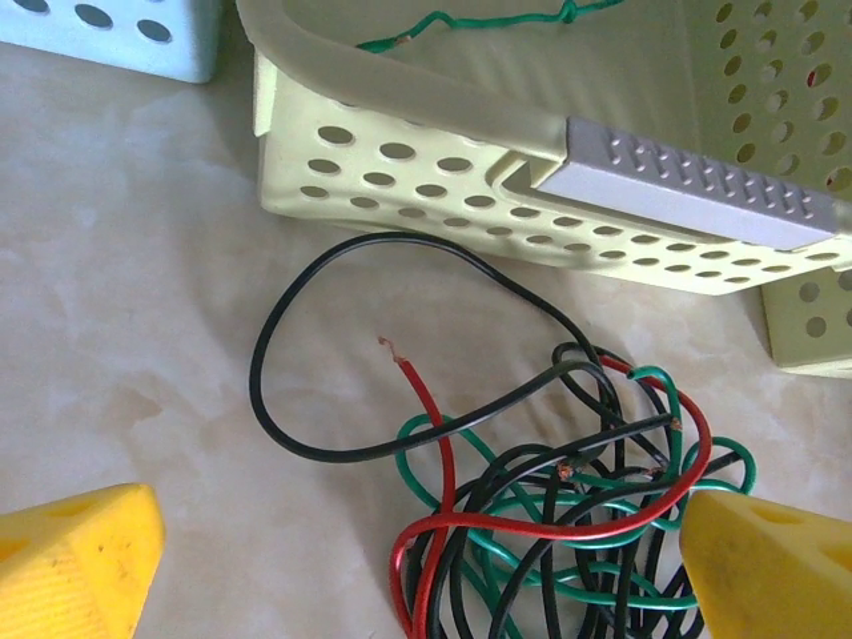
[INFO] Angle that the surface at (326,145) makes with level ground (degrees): 89
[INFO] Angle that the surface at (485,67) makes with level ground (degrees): 2
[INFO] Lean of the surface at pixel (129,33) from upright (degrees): 3
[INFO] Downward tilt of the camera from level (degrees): 64
